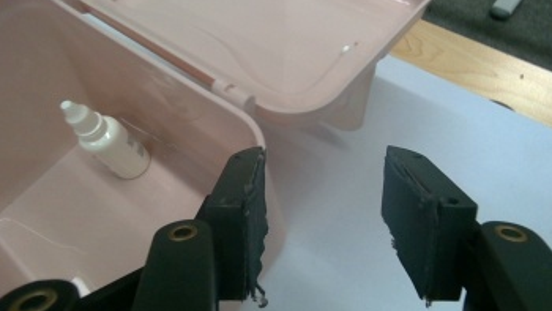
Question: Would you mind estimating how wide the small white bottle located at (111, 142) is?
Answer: 2.8 centimeters

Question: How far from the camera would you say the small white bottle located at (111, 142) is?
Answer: 24.2 centimeters

